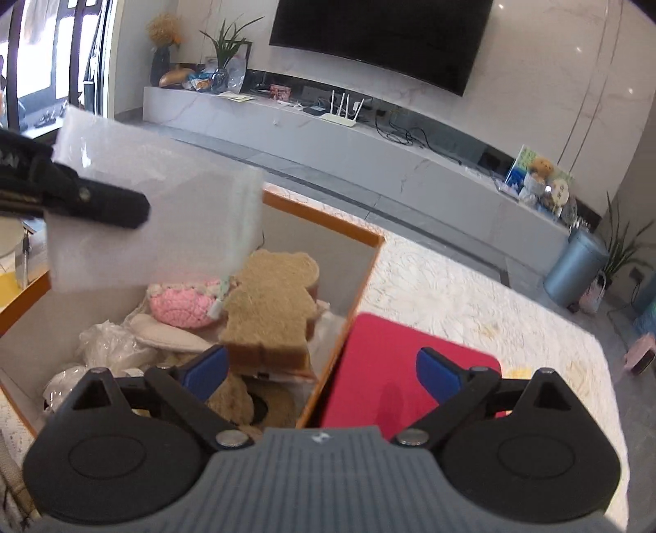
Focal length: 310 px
> What's the distance to the white router seen at x=338, y=119 from the camera position?
[1] 5.1ft
[2] 2.8ft
[1] 5.1ft
> closer to camera: the point at x=362, y=104 or the point at x=546, y=238?
[1] the point at x=546, y=238
[2] the point at x=362, y=104
[1] the point at x=546, y=238
> Need depth of the point at x=128, y=84 from the camera.
[1] 3.9ft
[2] 5.6ft
[2] 5.6ft
> The point at x=291, y=112: less than 3.3ft from camera?
[1] No
[2] Yes
[1] No
> What is the depth value of the point at x=335, y=192?
[1] 7.7ft
[2] 5.0ft
[3] 11.8ft
[4] 18.1ft
[2] 5.0ft
